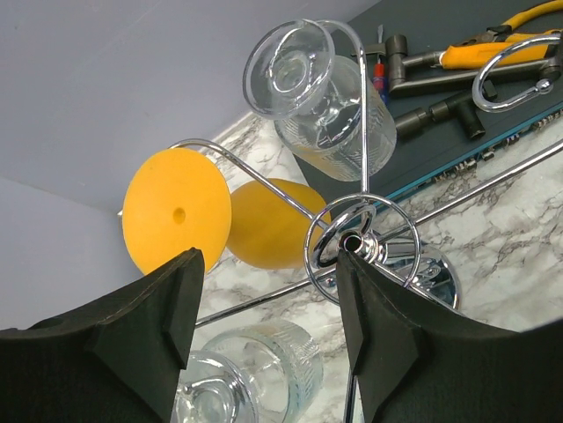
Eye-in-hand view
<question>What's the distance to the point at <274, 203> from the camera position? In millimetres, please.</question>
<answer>Roughly 256 mm from the viewpoint.</answer>
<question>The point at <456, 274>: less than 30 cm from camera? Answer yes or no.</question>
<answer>No.</answer>
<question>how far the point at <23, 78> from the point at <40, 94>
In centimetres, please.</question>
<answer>Looks like 2.6 cm.</answer>
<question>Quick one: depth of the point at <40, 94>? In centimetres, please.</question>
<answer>I'd estimate 44.2 cm.</answer>
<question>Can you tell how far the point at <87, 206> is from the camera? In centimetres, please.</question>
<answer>Roughly 63.5 cm from the viewpoint.</answer>
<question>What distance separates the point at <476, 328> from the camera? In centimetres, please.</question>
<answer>6.7 cm.</answer>
